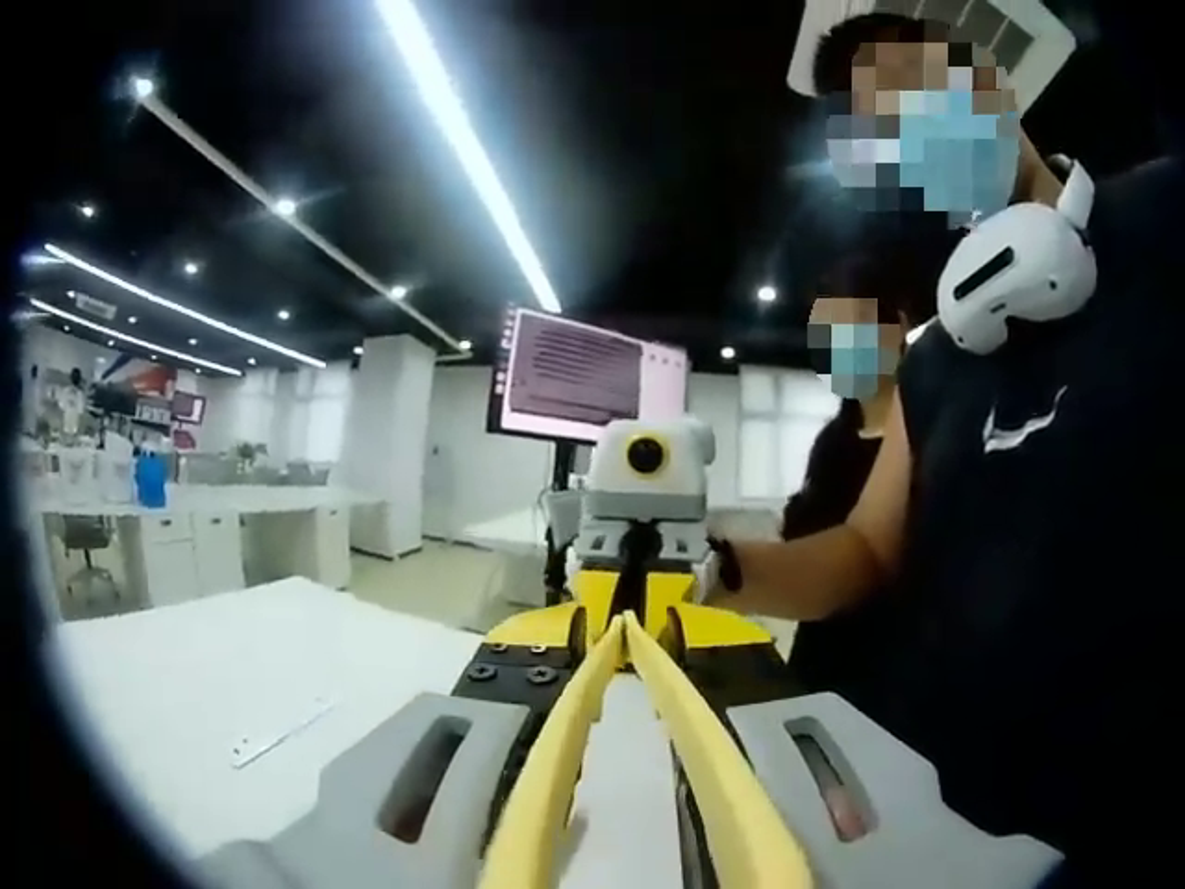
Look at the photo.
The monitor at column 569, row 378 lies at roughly 1015 mm from the camera.
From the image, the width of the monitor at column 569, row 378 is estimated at 323 mm.
